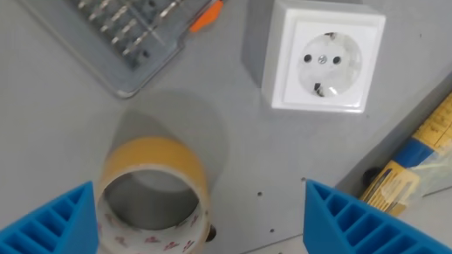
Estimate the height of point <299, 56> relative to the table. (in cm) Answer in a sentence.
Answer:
Its height is 4.9 centimeters.
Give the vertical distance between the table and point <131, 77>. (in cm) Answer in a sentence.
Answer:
Its height is 1.5 centimeters.
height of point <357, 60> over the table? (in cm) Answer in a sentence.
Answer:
Its height is 4.7 centimeters.
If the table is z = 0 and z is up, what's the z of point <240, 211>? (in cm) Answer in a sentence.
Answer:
Its height is 0.0 centimeters.
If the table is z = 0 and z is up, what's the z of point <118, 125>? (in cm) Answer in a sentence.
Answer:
Its height is 0.0 centimeters.
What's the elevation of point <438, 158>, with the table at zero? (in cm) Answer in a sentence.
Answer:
Its height is 3.2 centimeters.
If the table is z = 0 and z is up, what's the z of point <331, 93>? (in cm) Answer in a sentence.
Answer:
Its height is 4.6 centimeters.
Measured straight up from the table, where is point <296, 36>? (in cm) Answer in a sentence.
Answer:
It's 4.9 centimeters up.
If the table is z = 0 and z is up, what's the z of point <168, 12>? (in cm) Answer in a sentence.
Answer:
It's 1.5 centimeters up.
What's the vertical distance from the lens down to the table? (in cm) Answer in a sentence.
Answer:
The camera is at 37.4 centimeters.
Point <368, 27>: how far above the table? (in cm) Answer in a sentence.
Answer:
Its height is 4.8 centimeters.
